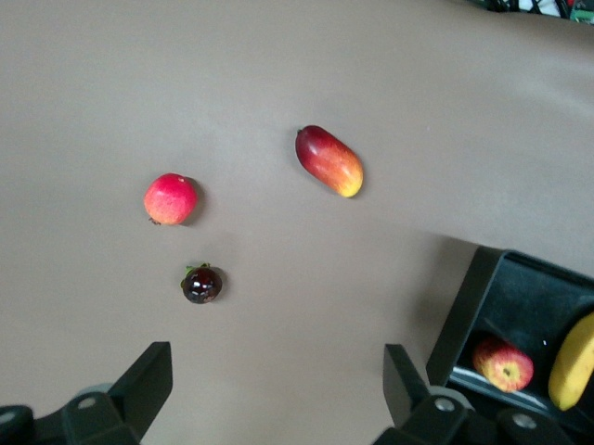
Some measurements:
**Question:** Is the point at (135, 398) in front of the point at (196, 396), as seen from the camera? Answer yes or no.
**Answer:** yes

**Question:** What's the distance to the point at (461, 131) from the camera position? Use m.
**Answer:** 0.534

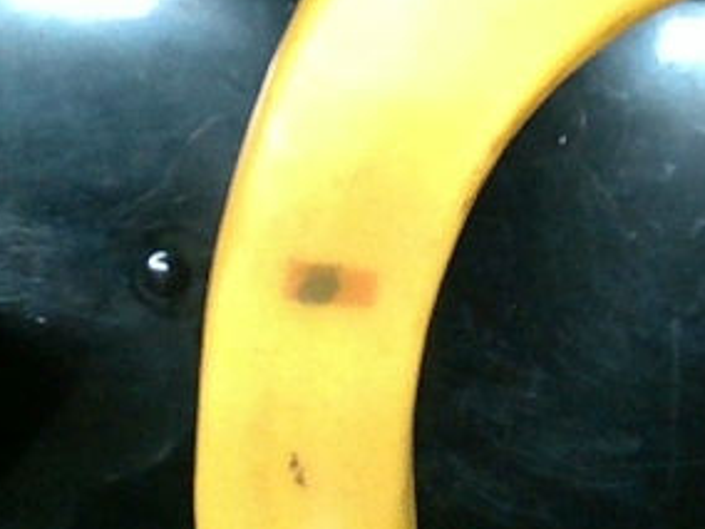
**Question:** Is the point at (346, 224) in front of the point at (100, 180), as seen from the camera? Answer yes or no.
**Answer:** yes

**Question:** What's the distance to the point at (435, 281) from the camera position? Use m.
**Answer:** 0.129

